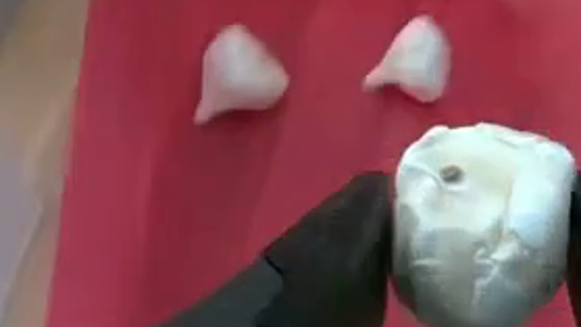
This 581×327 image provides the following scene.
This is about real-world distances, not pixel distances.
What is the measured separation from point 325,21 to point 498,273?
9.32 inches

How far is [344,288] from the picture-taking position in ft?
0.240

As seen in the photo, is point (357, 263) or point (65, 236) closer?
point (357, 263)

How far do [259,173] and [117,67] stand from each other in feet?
0.230

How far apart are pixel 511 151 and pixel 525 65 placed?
0.745 ft

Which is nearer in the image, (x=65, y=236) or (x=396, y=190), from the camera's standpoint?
(x=396, y=190)

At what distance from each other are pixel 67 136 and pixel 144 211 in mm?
46

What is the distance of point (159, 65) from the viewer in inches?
12.08

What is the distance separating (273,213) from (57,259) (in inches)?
3.79

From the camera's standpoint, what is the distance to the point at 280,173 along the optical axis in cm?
29.1

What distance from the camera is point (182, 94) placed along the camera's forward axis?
0.991 ft

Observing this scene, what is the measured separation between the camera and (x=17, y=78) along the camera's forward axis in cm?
30.5

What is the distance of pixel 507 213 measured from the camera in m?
0.091

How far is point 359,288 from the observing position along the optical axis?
0.263 ft

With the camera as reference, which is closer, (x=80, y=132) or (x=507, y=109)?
(x=80, y=132)

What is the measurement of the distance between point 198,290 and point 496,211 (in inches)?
7.87

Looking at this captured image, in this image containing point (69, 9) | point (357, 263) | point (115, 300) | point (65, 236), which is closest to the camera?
point (357, 263)

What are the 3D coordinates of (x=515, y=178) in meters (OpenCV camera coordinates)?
(0.032, 0.002, 0.094)

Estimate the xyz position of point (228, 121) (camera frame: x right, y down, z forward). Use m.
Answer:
(-0.025, -0.018, 0.298)

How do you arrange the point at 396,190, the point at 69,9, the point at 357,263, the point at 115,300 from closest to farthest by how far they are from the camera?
the point at 357,263 → the point at 396,190 → the point at 115,300 → the point at 69,9

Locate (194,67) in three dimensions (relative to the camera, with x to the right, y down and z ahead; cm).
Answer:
(-4.1, -4.2, 30.6)

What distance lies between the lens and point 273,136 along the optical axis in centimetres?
29.6

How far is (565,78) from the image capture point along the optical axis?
270mm
